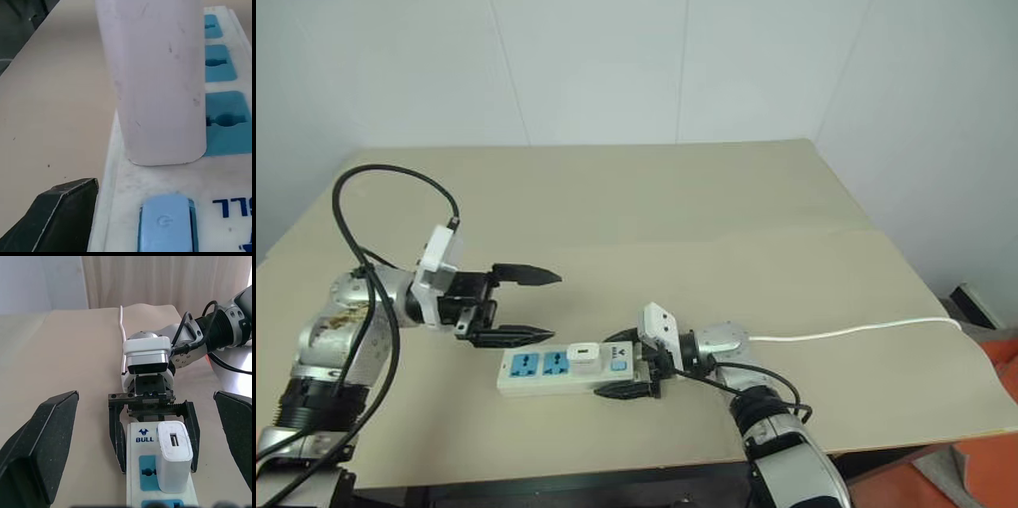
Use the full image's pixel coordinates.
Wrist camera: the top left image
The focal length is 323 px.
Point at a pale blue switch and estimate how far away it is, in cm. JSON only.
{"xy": [166, 233], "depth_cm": 6.8}
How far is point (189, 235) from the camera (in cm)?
6.7
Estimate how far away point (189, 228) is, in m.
0.068
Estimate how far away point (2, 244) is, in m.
0.063
